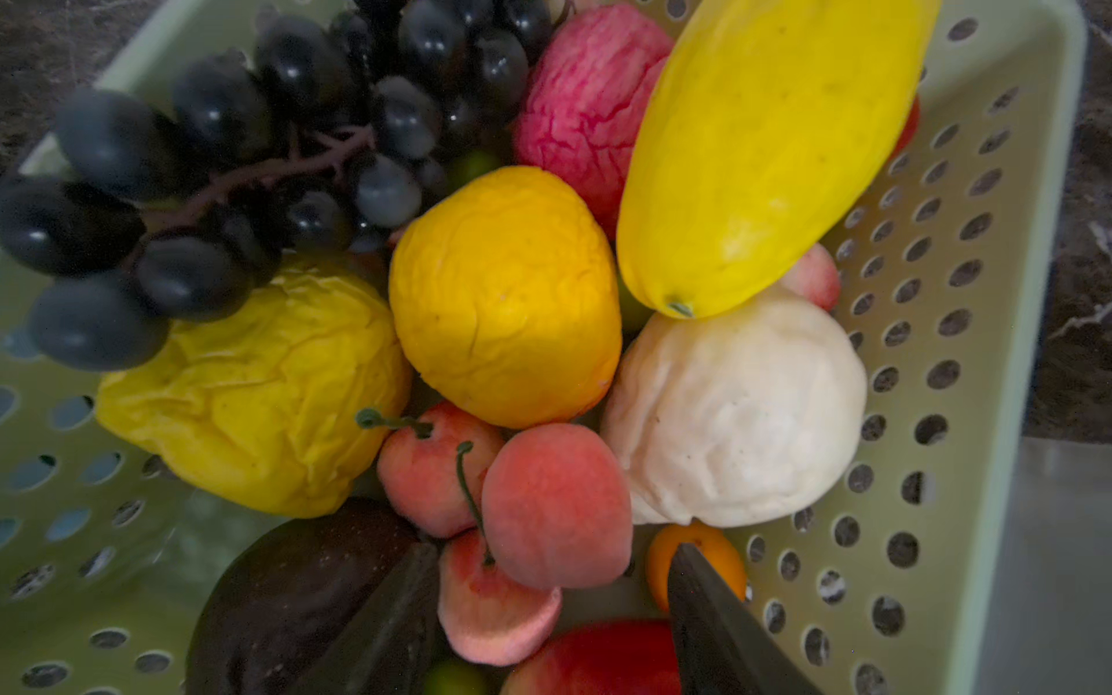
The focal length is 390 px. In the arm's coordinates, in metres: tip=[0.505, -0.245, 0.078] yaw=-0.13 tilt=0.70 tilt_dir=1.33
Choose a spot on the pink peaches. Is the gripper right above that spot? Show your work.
Pink peaches: pixel (553, 505)
Where the gripper would land: (548, 571)
Error right in the picture ≈ 0.001 m
Error up in the picture ≈ 0.015 m
Picture right, in the arm's axes = (cos(yaw), sin(yaw)) = (cos(-0.13), sin(-0.13)) = (0.992, -0.130)
Picture up, in the arm's axes = (-sin(yaw), cos(yaw)) = (0.130, 0.992)
Move = error right · picture right + error up · picture up = 0.001 · (0.992, -0.130) + 0.015 · (0.130, 0.992) = (0.003, 0.015) m
New position = tip + move = (0.505, -0.245) + (0.003, 0.015) = (0.508, -0.230) m
Distance to move = √(0.003² + 0.015²) = 0.015 m
Lined up (within 0.02 m)? 0.015 < 0.02, so yes
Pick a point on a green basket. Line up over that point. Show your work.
Green basket: pixel (963, 336)
Where the gripper would land: (548, 571)
Error right in the picture ≈ 0.108 m
Error up in the picture ≈ 0.053 m
Picture right, in the arm's axes = (cos(yaw), sin(yaw)) = (cos(-0.13), sin(-0.13)) = (0.992, -0.130)
Picture up, in the arm's axes = (-sin(yaw), cos(yaw)) = (0.130, 0.992)
Move = error right · picture right + error up · picture up = 0.108 · (0.992, -0.130) + 0.053 · (0.130, 0.992) = (0.114, 0.039) m
New position = tip + move = (0.505, -0.245) + (0.114, 0.039) = (0.619, -0.206) m
Distance to move = √(0.114² + 0.039²) = 0.120 m
Lined up to begin with (within 0.02 m)? 0.120 ≥ 0.02, so no
